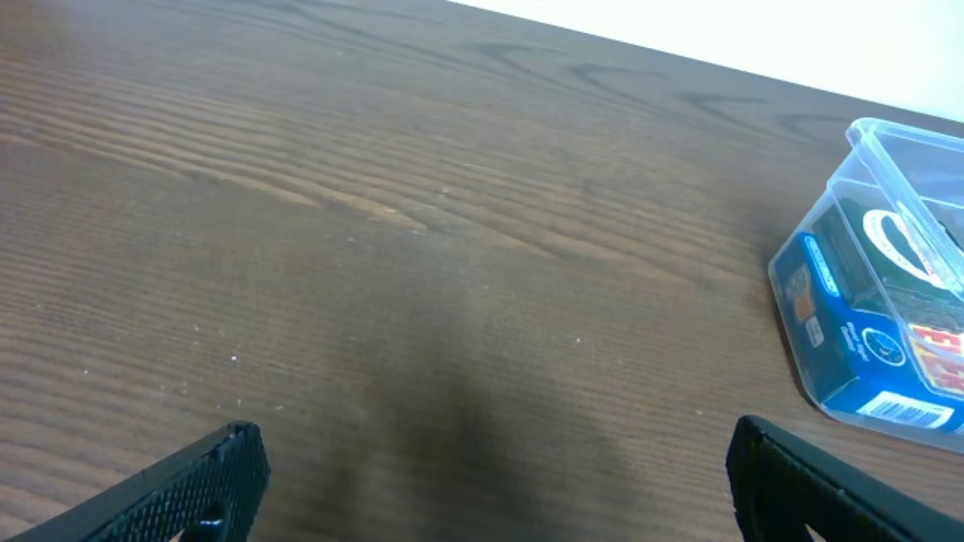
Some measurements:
Measured from the fingertips, the blue box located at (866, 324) is 23.4 centimetres away.
